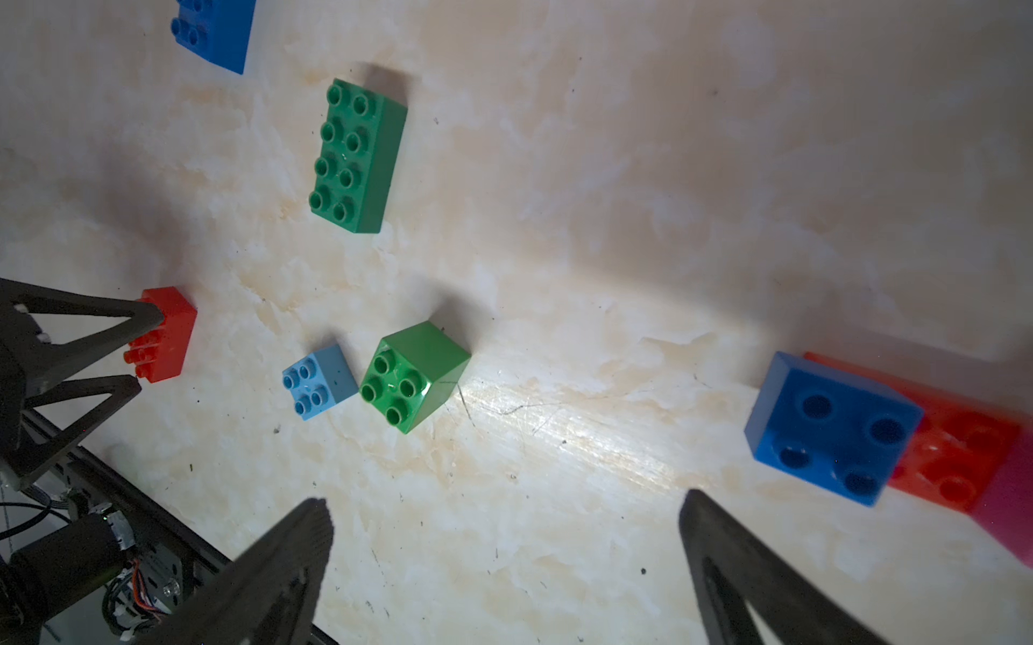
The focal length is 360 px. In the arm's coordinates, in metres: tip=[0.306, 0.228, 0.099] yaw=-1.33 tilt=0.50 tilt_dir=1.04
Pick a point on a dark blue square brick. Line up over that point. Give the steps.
Dark blue square brick: at (830, 426)
Spot straight below the gripper: (574, 401)
Gap right in the image ≈ 0.085 m
Gap up in the image ≈ 0.017 m (measured parallel to the ground, though from here the point appears below the landing spot)
Image right, in the arm's axes = (cos(yaw), sin(yaw)) = (cos(-1.33), sin(-1.33)) = (0.238, -0.971)
Image up, in the arm's axes = (-sin(yaw), cos(yaw)) = (0.971, 0.238)
Move = gap right * image right + gap up * image up = 0.085 * (0.238, -0.971) + 0.017 * (0.971, 0.238) = (0.037, -0.078) m
Target = tip + move = (0.306, 0.228) + (0.037, -0.078) = (0.343, 0.150) m
Distance to move = sqrt(0.037^2 + (-0.078)^2) = 0.086 m
Lined up before moving (within 0.02 m)? 0.086 >= 0.02, so no
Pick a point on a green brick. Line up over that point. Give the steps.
Green brick: at (360, 133)
Spot straight below the gripper: (574, 401)
Gap right in the image ≈ -0.102 m
Gap up in the image ≈ 0.121 m
Image right, in the arm's axes = (cos(yaw), sin(yaw)) = (cos(-1.33), sin(-1.33)) = (0.238, -0.971)
Image up, in the arm's axes = (-sin(yaw), cos(yaw)) = (0.971, 0.238)
Move = gap right * image right + gap up * image up = -0.102 * (0.238, -0.971) + 0.121 * (0.971, 0.238) = (0.093, 0.128) m
Target = tip + move = (0.306, 0.228) + (0.093, 0.128) = (0.399, 0.356) m
Distance to move = sqrt(0.093^2 + 0.128^2) = 0.158 m
Lined up before moving (within 0.02 m)? 0.158 >= 0.02, so no
